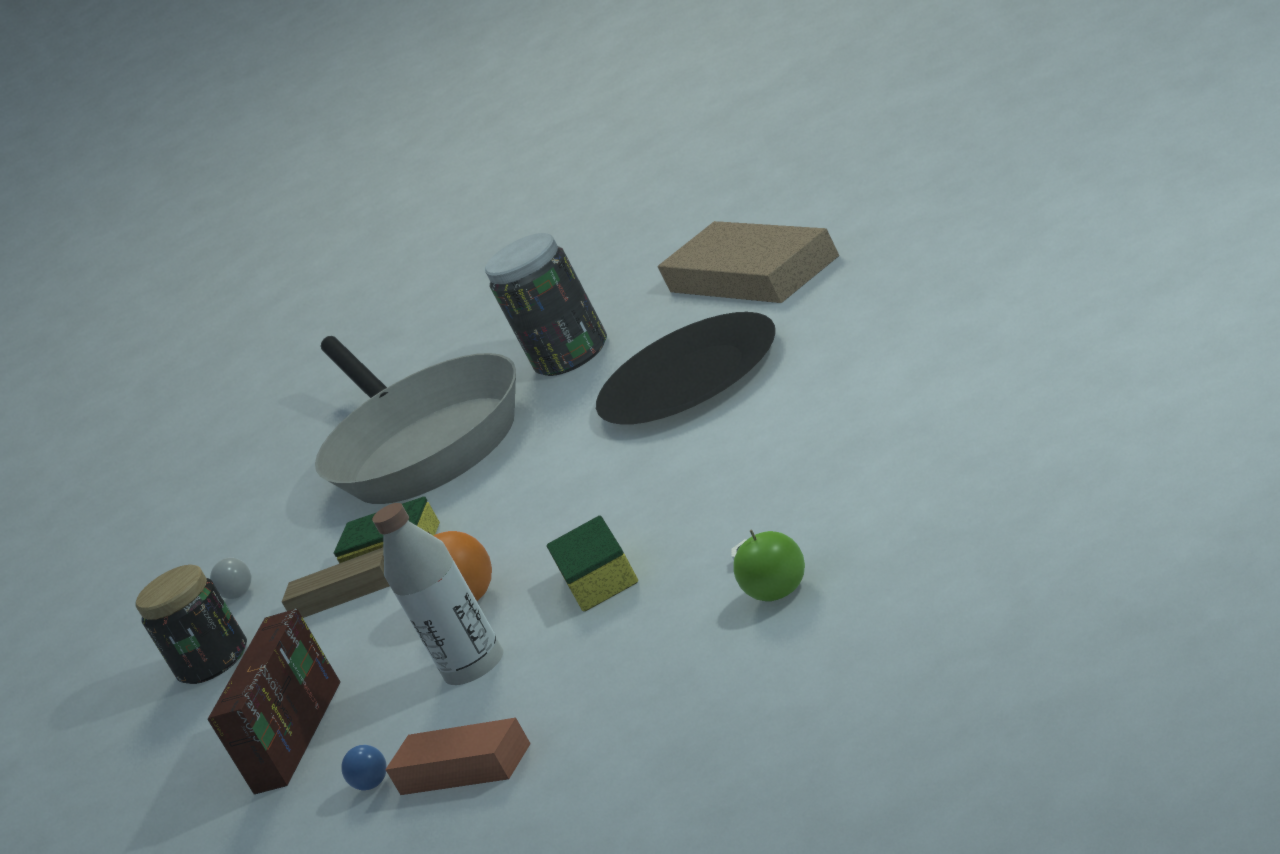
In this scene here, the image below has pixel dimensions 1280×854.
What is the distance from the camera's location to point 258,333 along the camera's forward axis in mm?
3827

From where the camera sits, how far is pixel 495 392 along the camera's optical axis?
3.286 m

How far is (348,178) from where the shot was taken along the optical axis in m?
4.214

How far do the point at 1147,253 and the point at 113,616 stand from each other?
1170mm

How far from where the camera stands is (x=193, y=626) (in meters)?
2.978

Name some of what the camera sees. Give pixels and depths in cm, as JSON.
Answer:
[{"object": "block", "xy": [336, 584], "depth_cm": 301.2}, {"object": "ball", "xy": [364, 767], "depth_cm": 264.1}]

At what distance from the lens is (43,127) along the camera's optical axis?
5242 mm

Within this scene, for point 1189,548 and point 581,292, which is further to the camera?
point 581,292

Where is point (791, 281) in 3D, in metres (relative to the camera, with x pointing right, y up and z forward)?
(0.159, 0.152, 3.178)

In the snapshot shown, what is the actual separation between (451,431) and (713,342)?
0.315 meters

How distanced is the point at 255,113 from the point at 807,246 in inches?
68.40

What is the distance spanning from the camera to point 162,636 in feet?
9.790

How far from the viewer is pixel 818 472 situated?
9.196 feet

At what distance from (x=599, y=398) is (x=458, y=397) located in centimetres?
24.9

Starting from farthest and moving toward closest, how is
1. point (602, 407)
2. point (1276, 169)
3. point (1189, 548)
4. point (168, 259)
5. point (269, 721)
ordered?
point (168, 259) > point (602, 407) > point (1276, 169) > point (269, 721) > point (1189, 548)

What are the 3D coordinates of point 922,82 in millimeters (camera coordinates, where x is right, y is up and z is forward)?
(330, 402, 3542)

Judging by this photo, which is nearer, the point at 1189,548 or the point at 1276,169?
the point at 1189,548

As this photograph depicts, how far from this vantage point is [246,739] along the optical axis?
107.13 inches
